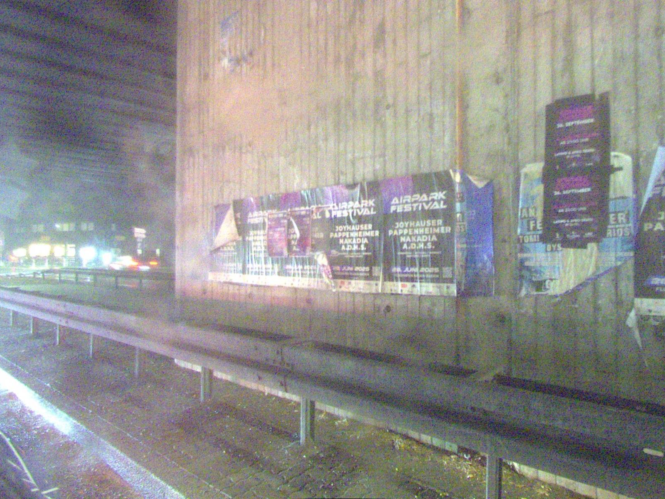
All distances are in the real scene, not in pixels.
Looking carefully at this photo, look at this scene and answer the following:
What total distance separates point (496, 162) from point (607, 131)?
24.0 inches

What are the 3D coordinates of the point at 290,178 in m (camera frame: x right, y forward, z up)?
(-0.38, 3.77, 0.62)

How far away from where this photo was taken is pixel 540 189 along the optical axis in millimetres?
2391

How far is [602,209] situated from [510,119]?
771mm

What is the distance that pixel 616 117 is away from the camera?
2127mm

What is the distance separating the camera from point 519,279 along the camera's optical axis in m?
2.51

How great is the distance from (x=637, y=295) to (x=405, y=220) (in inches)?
56.6

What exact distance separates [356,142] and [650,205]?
1.98 metres

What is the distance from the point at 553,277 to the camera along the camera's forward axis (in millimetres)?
2343

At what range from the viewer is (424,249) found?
114 inches

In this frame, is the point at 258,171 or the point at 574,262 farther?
the point at 258,171

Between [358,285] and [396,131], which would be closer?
[396,131]

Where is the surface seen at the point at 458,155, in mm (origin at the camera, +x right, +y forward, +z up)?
(843, 2747, 608)

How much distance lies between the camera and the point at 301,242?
3.66 m

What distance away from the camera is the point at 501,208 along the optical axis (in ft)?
8.46

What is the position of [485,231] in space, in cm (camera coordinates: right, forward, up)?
(99, 266, 11)

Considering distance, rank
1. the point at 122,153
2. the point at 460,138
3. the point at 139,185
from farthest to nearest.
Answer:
the point at 139,185 > the point at 122,153 > the point at 460,138

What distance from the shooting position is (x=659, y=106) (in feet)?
6.66

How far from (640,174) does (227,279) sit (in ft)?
11.8

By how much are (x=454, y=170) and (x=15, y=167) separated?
66.5 feet

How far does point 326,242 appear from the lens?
137 inches

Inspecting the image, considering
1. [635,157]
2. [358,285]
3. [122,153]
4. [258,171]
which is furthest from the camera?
[122,153]

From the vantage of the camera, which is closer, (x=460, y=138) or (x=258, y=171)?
(x=460, y=138)
